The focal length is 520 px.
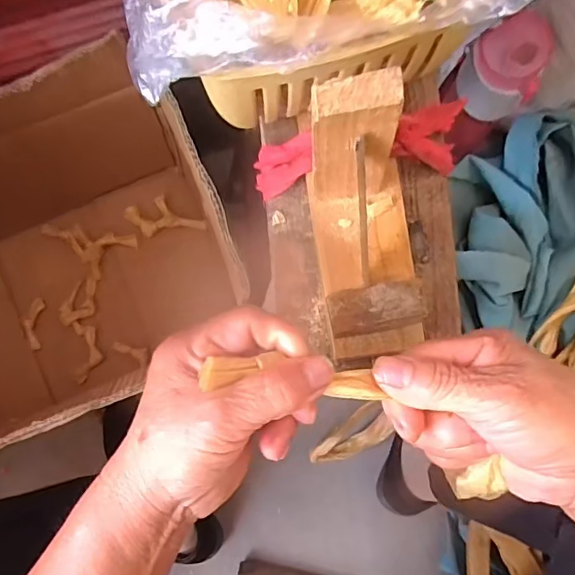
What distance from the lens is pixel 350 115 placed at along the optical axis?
10.91 inches

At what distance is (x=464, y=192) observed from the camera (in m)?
0.72

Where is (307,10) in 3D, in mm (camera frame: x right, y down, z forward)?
(7, -135, 297)

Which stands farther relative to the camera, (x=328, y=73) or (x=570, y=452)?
(x=328, y=73)

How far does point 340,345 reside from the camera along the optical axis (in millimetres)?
348

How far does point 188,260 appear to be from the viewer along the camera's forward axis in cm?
70.7

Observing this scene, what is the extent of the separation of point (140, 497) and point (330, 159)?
20.9 centimetres

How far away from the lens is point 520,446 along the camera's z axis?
233mm

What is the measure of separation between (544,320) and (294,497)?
0.39 m

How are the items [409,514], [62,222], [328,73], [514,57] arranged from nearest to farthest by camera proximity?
[328,73], [514,57], [409,514], [62,222]

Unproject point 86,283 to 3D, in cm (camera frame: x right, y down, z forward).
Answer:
(-28.1, -0.2, 71.0)

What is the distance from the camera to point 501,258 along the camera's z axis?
64.1cm

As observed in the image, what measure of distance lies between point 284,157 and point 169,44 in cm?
11.5

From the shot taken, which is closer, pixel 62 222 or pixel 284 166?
pixel 284 166

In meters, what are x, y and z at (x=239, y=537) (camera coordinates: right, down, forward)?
(-0.067, 0.343, 0.662)

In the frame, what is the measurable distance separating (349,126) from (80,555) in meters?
0.25

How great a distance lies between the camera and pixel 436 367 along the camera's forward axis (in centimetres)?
24.8

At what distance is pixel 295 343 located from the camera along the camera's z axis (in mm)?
250

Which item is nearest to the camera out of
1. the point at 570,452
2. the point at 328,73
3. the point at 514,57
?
the point at 570,452

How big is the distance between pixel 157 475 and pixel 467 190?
600mm

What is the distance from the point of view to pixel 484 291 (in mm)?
665

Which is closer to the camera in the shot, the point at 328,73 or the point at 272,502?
the point at 328,73

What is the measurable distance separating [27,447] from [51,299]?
218 mm
